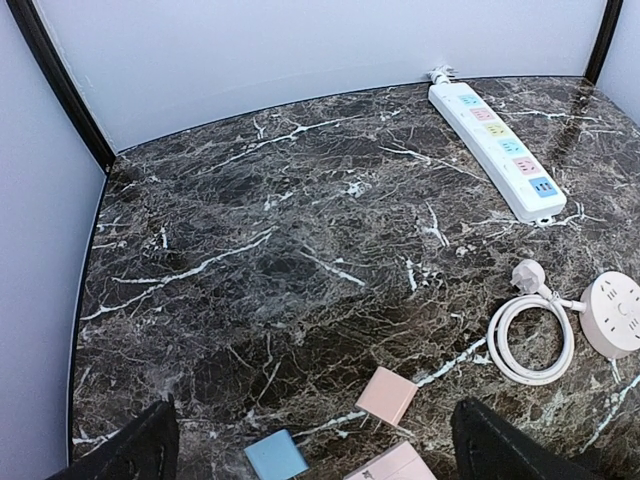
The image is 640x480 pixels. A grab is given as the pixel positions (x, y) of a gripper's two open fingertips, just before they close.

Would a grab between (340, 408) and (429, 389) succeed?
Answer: Yes

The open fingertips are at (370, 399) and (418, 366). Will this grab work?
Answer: No

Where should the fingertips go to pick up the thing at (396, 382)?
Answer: [[356, 383], [414, 415]]

